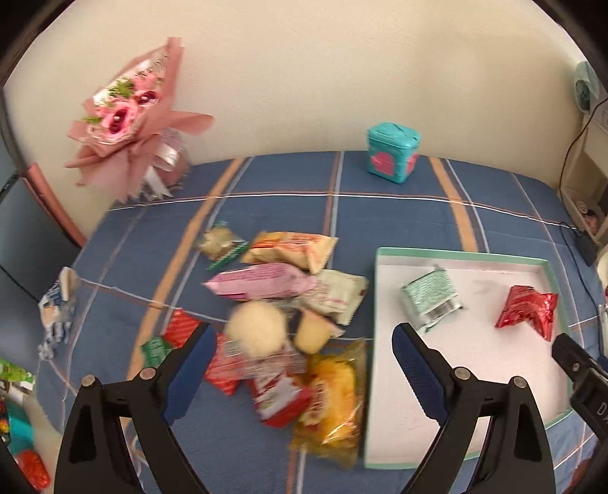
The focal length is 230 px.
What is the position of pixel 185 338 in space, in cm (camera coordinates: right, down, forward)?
(-14.1, 9.3, 24.3)

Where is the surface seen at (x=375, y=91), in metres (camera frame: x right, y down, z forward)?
(0.148, -0.348, 0.369)

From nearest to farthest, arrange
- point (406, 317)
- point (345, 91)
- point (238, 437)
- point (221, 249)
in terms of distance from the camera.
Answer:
point (238, 437) < point (406, 317) < point (221, 249) < point (345, 91)

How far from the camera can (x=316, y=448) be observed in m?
0.15

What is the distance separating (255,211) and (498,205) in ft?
1.45

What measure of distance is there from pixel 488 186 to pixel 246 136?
0.56m

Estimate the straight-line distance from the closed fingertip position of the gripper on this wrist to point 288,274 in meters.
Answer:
0.08

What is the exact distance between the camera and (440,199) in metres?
0.33

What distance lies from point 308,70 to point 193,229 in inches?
15.32

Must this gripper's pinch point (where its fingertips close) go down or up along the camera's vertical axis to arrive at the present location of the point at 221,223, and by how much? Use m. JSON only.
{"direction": "up", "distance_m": 0.095}

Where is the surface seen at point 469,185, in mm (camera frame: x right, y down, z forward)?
(319, -144, 347)

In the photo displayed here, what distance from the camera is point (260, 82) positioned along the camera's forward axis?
39.0cm

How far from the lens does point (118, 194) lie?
331 millimetres

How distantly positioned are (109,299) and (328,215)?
1.336 feet

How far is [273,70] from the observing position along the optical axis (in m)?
0.36

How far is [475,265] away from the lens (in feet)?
0.81

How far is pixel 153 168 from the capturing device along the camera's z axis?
0.37 m

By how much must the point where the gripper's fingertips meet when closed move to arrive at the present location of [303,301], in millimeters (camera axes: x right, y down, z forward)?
(0, 10, 121)

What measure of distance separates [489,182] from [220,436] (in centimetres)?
61.0

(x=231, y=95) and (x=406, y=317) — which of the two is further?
(x=231, y=95)

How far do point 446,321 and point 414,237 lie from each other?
12.4 cm

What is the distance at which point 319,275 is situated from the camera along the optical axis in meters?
0.27

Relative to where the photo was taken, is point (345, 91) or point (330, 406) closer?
point (330, 406)

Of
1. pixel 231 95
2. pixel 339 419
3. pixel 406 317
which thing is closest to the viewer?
pixel 339 419

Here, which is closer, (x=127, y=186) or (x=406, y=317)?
(x=406, y=317)

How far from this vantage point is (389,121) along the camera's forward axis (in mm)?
414

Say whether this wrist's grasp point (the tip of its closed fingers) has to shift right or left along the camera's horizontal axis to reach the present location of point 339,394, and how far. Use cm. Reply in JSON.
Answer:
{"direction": "right", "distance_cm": 3.0}
